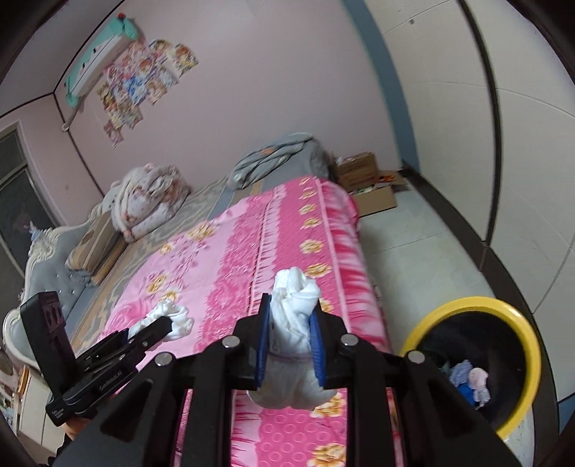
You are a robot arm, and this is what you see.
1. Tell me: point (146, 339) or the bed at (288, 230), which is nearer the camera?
point (146, 339)
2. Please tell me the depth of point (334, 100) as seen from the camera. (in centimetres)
Somewhere near 133.7 cm.
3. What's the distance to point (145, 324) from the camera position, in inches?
Close to 7.8 in.
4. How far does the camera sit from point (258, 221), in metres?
Depth: 0.692 m.
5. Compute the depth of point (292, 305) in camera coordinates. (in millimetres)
I'd estimate 109 mm.
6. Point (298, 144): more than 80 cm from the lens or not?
yes
